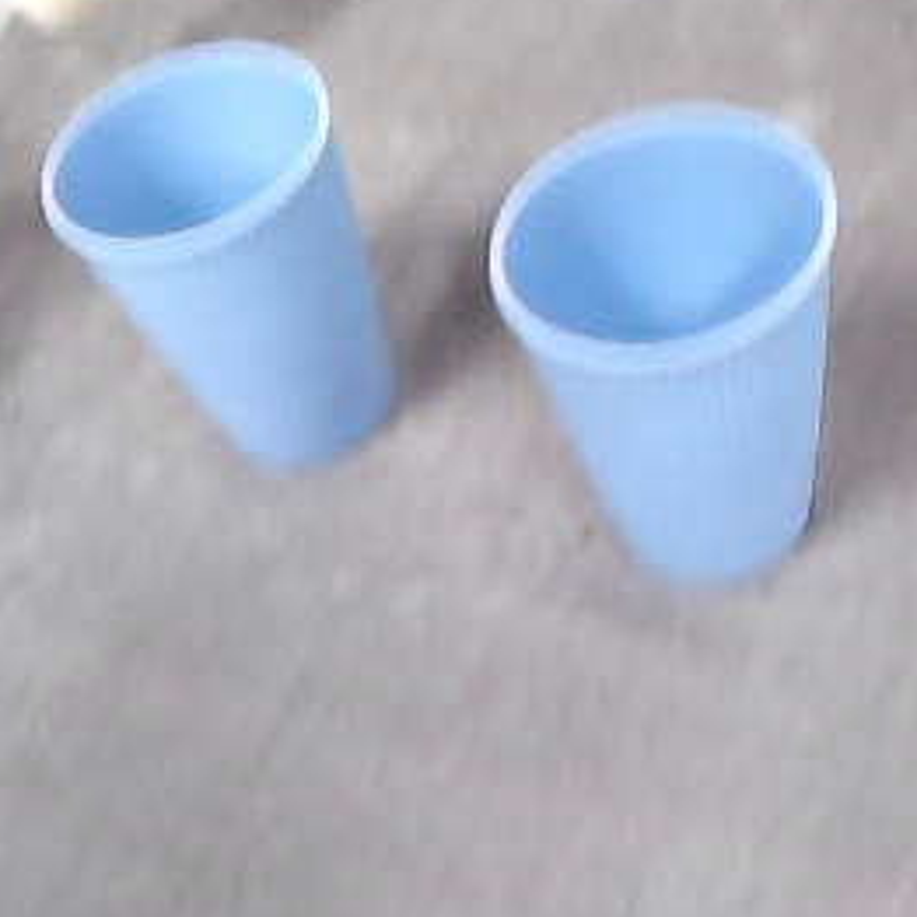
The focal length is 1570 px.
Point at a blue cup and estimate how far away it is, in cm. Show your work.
Pixel: (194, 183)
Endpoints: (162, 57), (261, 462)
Size in pixels = √((261 - 162)² + (462 - 57)²) = 417 px
Actual size ≈ 12.2 cm
Depth = focal length · actual size / size in pixels = 1570 · 12.2 / 417 = 45.9 cm
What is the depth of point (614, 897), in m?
0.388
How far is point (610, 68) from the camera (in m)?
0.578
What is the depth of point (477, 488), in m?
0.475
